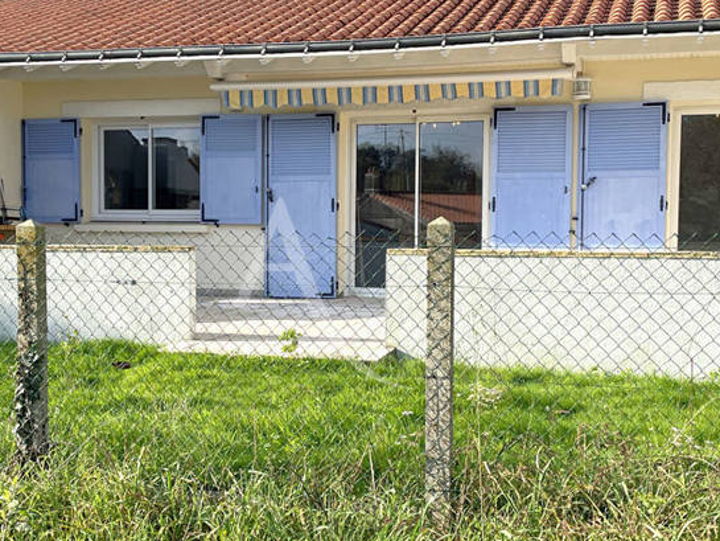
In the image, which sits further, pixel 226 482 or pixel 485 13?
pixel 485 13

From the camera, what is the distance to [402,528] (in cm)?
402

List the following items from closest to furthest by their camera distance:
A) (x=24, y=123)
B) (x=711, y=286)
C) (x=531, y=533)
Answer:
(x=531, y=533) < (x=711, y=286) < (x=24, y=123)

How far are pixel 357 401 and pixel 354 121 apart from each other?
7.79 m

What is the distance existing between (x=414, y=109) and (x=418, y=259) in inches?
210

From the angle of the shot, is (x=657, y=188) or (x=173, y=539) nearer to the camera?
(x=173, y=539)

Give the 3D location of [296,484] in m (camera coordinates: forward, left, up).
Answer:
(4.53, 0.32, -1.06)

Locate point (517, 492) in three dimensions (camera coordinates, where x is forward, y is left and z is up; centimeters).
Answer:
(416, -71, -100)

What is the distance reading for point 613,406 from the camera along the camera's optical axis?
692 centimetres

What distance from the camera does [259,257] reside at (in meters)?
13.9

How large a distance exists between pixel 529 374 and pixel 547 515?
4.28 m

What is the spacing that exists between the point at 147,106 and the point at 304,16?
2840 millimetres

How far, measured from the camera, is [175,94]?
1422 centimetres

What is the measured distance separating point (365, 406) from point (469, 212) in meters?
7.33

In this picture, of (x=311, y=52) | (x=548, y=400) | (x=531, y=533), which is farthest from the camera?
(x=311, y=52)

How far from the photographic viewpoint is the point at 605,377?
8122mm

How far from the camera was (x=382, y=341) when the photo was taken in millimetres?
9106

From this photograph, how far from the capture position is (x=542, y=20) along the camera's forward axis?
12.2 meters

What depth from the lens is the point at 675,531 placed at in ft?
11.7

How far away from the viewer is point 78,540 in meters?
4.04

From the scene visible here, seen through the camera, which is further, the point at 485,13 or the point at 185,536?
the point at 485,13

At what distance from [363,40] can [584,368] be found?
5.66 meters

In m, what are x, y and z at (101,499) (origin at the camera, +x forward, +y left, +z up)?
(4.21, 1.21, -1.06)
